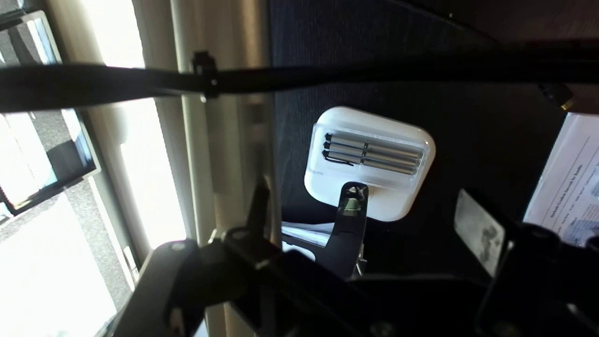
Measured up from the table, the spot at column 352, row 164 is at 25mm.
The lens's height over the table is 474mm.
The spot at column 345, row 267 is 177mm above the table.
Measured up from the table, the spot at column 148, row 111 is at 51mm.
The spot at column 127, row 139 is 52mm above the table.
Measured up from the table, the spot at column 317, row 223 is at 0mm.
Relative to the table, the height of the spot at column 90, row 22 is 57mm.
